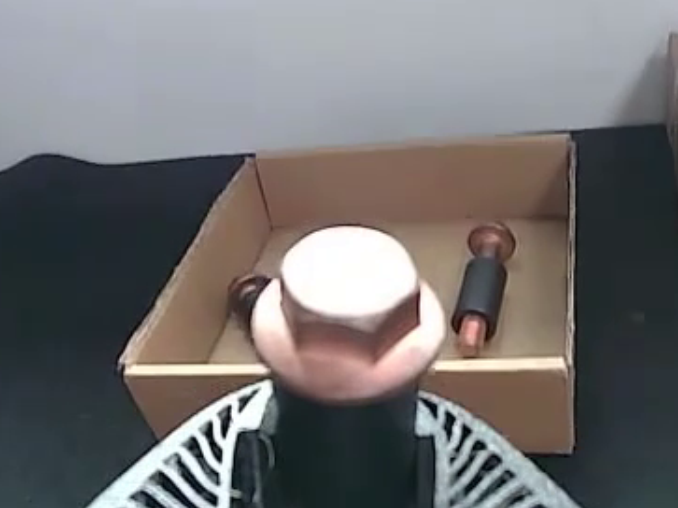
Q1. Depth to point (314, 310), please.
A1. 102 mm

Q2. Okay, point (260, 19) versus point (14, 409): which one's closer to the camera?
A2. point (14, 409)

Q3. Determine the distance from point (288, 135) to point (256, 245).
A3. 101 mm

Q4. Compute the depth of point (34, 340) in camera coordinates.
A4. 451 mm

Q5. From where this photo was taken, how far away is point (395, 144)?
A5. 424 mm

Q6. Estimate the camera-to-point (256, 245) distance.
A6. 450 mm

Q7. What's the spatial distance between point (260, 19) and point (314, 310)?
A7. 409 mm

